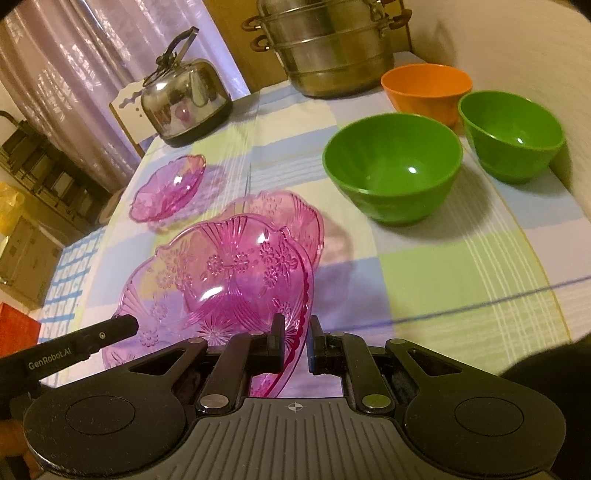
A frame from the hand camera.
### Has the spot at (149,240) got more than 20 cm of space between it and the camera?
Yes.

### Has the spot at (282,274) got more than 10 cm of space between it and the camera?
Yes.

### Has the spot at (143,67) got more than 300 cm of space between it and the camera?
No.

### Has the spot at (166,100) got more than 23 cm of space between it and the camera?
Yes.

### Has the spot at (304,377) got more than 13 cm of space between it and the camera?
Yes.

